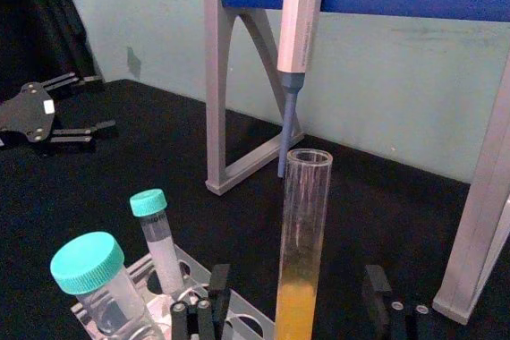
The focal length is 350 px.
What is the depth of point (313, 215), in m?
0.146
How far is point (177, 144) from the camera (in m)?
0.550
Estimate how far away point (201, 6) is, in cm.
56.8
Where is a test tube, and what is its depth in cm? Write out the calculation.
Pixel: (147, 204)
Edges: (144, 192), (178, 294)
Apparent span = √((178 − 144)² + (294 − 192)²) = 108 px
Physical span ≈ 7.3 cm
Depth = focal length × physical span ÷ apparent span = 350 × 7.3 ÷ 108 = 23.7 cm
